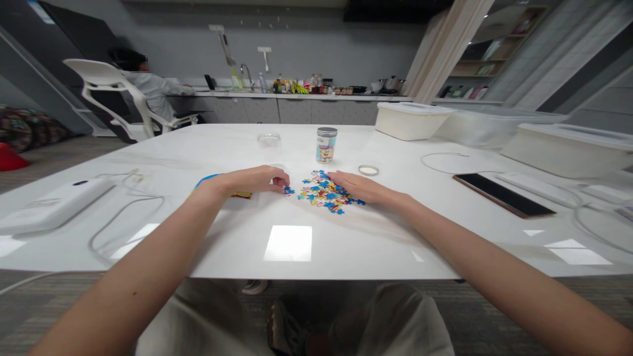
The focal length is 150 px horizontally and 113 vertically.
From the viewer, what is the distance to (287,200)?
319 millimetres

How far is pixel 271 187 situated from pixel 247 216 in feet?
0.269

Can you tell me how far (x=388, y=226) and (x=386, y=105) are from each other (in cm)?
71.9

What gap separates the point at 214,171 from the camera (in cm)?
41.6

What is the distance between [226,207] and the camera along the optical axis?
30.4 cm

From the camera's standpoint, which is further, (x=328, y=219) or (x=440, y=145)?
(x=440, y=145)

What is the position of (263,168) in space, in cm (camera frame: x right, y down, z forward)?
(-9.4, -2.6, 29.0)

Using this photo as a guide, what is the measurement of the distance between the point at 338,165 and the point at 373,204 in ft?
0.625

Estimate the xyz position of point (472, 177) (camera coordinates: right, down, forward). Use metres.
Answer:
(0.416, -0.006, 0.403)

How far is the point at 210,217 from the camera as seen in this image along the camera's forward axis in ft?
0.704

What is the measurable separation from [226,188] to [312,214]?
15.6 cm

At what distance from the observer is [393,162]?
0.472 m

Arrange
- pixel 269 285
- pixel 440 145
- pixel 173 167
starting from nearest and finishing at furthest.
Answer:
pixel 173 167 < pixel 440 145 < pixel 269 285

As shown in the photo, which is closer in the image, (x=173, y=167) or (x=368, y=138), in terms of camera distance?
(x=173, y=167)

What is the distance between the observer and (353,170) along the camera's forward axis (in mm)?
426

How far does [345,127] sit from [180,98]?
2.075m

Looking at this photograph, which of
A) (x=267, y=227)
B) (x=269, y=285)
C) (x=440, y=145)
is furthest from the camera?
(x=269, y=285)

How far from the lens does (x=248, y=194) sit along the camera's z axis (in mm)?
311

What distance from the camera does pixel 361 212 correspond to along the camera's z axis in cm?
29.3

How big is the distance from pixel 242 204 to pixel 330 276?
0.731ft

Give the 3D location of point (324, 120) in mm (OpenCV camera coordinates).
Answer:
(133, -1005, 1986)

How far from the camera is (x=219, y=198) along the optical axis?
223mm

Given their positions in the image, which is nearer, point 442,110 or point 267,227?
point 267,227
